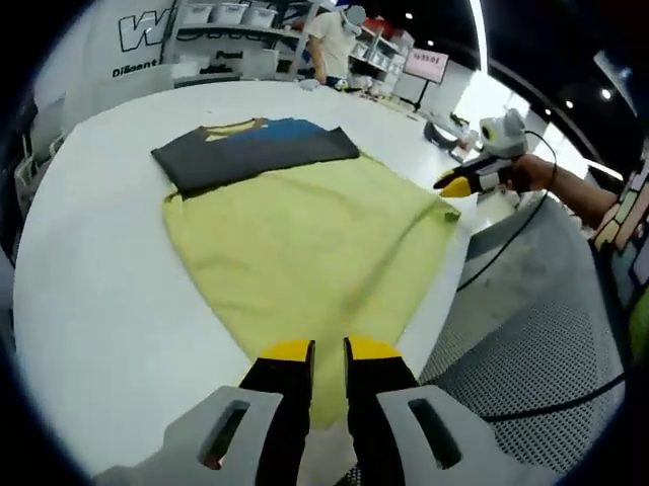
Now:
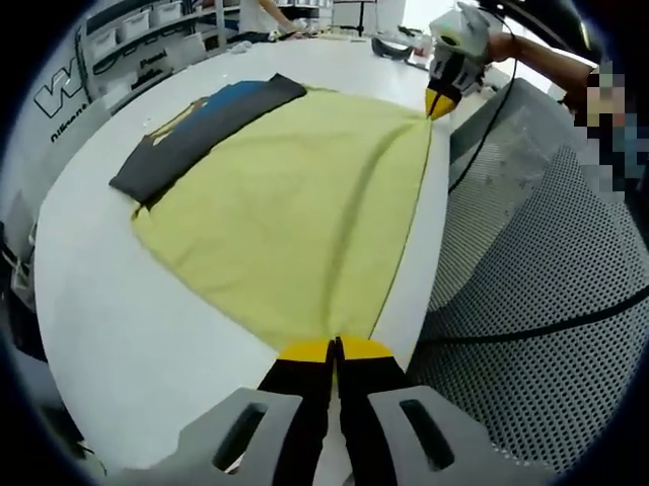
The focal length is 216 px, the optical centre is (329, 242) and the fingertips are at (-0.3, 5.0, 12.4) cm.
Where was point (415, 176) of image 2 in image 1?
[429, 269]
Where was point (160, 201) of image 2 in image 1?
[197, 199]
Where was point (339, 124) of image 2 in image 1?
[379, 198]
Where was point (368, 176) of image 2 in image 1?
[391, 256]
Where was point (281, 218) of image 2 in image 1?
[307, 266]
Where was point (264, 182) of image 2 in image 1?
[301, 228]
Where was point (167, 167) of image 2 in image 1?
[214, 170]
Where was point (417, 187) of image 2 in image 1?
[430, 278]
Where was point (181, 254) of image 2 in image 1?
[202, 259]
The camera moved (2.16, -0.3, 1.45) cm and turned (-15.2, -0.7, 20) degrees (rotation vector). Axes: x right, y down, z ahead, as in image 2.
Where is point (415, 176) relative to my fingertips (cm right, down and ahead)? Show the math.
In image 1: (429, 269)
Lens distortion: too large to triangulate
Depth: about 19.8 cm
Right of the camera: about 8.7 cm
Down from the camera: about -6.6 cm
From the fingertips = (right, down, depth) - fingertips = (8.7, -6.6, 19.8) - (-0.3, 5.0, 12.4) = (9.0, -11.6, 7.4) cm
Would the fingertips close on that exact spot? no
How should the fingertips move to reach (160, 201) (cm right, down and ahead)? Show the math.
In image 1: (197, 199)
Lens distortion: too large to triangulate
Depth: about 17.0 cm
Right of the camera: about -17.5 cm
Down from the camera: about -4.2 cm
From the fingertips = (right, down, depth) - fingertips = (-17.5, -4.2, 17.0) - (-0.3, 5.0, 12.4) = (-17.2, -9.2, 4.6) cm
Would the fingertips close on that exact spot? no
